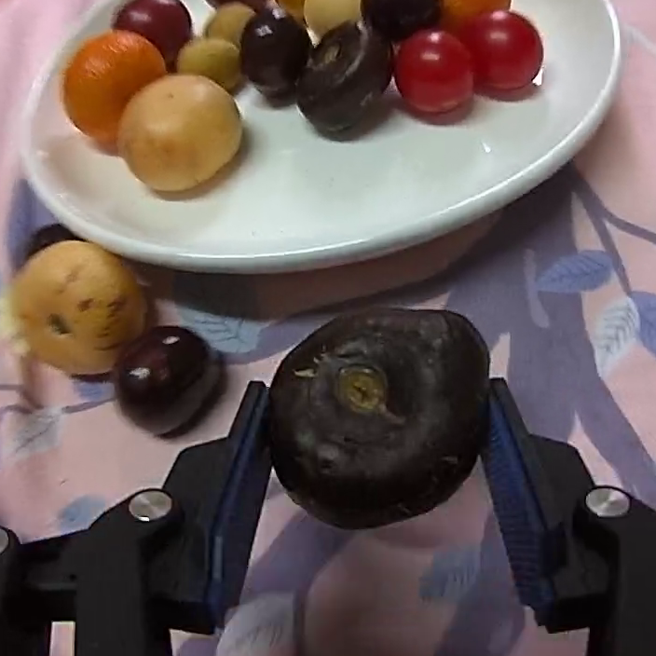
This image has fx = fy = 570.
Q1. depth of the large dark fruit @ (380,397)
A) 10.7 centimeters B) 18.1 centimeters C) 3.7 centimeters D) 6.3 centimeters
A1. A

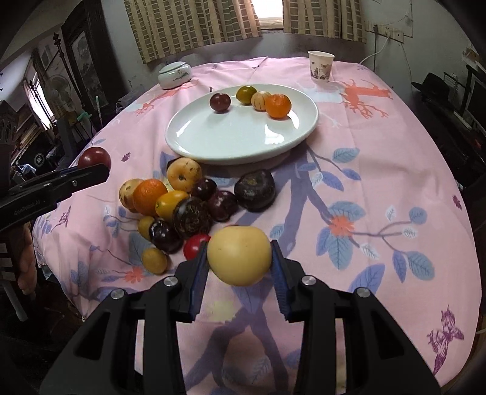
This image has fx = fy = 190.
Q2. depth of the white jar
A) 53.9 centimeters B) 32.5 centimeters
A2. A

